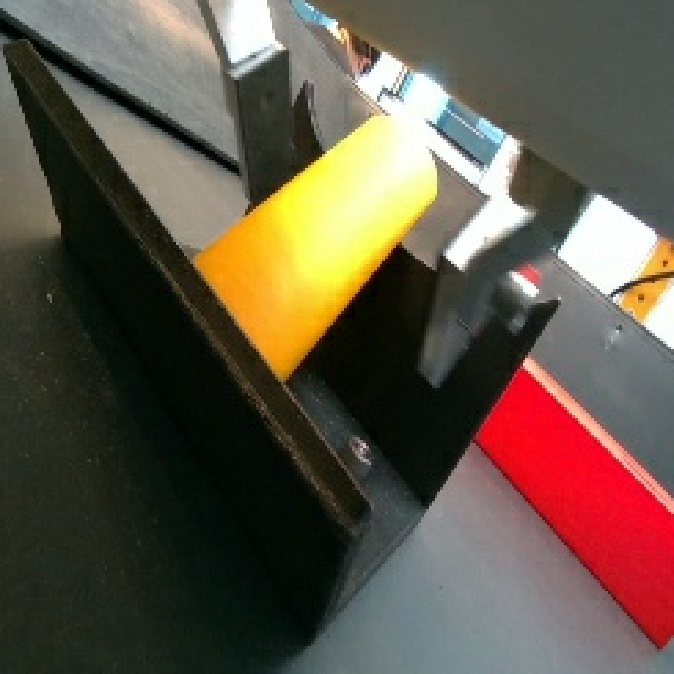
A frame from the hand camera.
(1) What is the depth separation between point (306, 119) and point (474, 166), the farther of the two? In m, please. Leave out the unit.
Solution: 2.186
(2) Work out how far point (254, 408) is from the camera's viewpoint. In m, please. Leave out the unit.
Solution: 0.066
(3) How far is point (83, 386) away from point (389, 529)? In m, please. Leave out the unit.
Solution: 0.086
